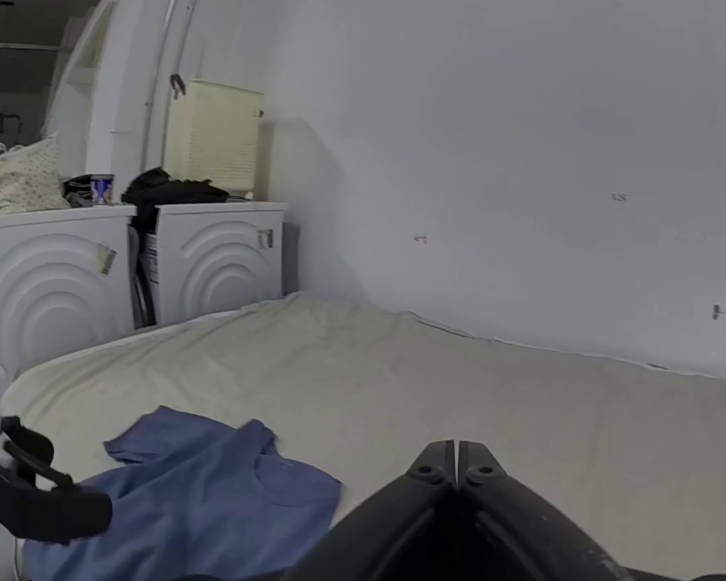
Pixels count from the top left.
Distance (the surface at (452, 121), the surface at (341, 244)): 25.5 inches
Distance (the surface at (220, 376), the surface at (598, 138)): 44.7 inches
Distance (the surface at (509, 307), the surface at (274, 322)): 28.2 inches
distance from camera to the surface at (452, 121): 45.8 inches
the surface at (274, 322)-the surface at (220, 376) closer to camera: the surface at (220, 376)
